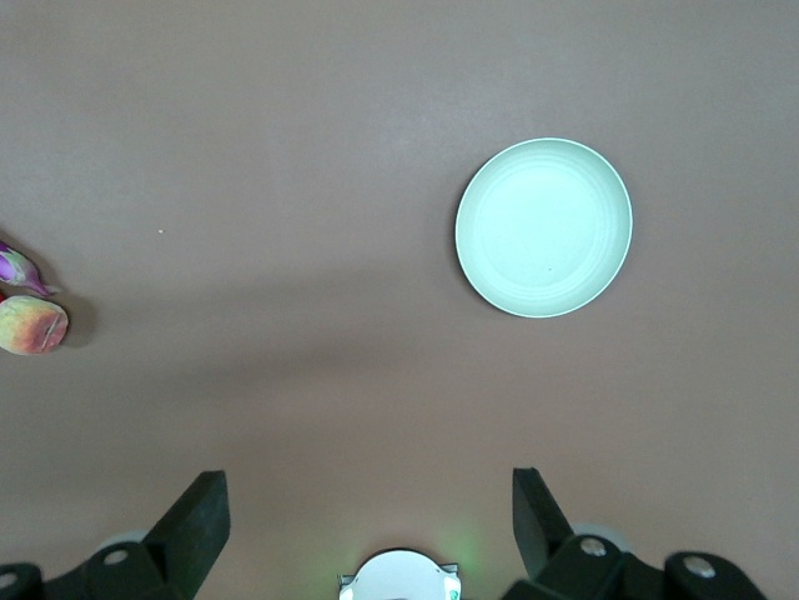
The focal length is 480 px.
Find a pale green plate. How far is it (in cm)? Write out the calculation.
Pixel: (544, 213)
Edge pixels: (544, 139), (544, 316)
Size in the image = 316 − 139 = 177 px
True size ≈ 22.5 cm
Distance from the camera = focal length × true size ÷ size in the image = 480 × 22.5 ÷ 177 = 61.0 cm
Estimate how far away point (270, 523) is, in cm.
72.2
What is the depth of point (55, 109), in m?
0.58
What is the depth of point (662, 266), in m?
0.64
